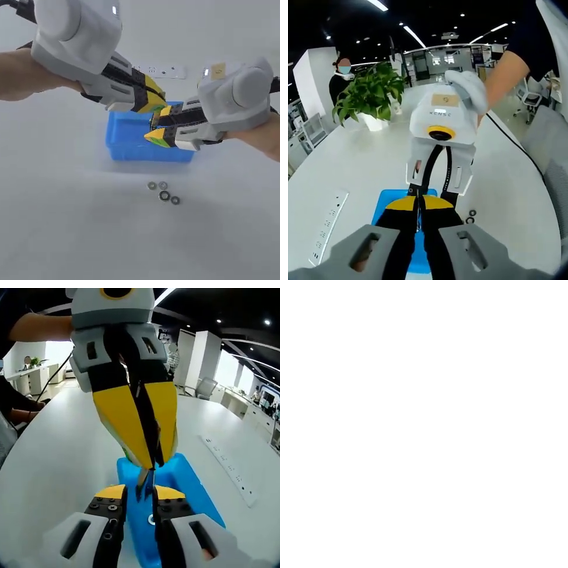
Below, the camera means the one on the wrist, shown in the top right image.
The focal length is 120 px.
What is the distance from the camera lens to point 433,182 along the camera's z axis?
30.7cm

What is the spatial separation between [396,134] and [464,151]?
1.455 feet

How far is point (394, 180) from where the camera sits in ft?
1.075

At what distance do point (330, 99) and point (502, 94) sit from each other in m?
3.282

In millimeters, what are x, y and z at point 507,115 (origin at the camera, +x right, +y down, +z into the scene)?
(1659, -508, 2133)

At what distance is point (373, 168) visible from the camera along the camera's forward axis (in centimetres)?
38.0

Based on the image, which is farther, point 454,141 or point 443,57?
point 443,57

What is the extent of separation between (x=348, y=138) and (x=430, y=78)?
5.858 meters

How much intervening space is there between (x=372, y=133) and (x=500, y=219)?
644 mm

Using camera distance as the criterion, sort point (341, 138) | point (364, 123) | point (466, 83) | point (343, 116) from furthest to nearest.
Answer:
point (364, 123), point (341, 138), point (343, 116), point (466, 83)

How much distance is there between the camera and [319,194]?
286 millimetres

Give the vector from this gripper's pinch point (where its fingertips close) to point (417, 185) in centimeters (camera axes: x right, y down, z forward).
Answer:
(-0.7, 0.1, 3.8)

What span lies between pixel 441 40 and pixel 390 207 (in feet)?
20.967

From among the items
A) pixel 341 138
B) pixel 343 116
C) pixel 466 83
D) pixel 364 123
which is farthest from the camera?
pixel 364 123

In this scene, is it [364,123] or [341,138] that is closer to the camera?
[341,138]

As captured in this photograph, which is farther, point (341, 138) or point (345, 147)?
point (341, 138)

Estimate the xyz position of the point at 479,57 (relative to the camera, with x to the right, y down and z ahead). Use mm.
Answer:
(2520, -3903, 4545)

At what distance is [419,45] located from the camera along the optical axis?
448.8 cm

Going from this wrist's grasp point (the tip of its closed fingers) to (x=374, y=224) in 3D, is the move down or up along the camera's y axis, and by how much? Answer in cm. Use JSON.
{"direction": "down", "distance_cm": 10.2}

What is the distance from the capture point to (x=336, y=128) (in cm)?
85.7

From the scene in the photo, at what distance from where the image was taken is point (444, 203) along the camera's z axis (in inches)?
3.59

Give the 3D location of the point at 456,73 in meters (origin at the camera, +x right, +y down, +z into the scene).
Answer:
(0.031, -0.069, 0.112)

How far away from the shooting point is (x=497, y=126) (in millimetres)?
463

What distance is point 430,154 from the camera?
16.4 centimetres

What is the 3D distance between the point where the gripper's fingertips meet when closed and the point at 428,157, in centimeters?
6.1

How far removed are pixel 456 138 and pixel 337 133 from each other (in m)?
0.943

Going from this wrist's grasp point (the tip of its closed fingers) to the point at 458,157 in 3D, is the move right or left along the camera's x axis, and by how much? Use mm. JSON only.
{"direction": "right", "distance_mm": 45}
